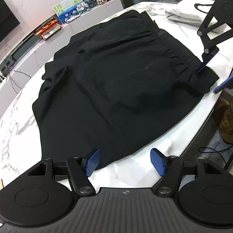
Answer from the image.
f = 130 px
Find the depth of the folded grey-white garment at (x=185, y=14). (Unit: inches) I'd estimate 9.5 in.
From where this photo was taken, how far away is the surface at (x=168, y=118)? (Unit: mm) 181 mm, roughly.
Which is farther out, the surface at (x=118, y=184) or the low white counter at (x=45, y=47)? It would be the low white counter at (x=45, y=47).
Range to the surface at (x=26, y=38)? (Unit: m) I'd estimate 1.100 m.
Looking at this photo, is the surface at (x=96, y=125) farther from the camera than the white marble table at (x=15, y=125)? No.
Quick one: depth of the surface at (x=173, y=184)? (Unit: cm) The camera is 5.9 cm from the surface at (x=173, y=184).
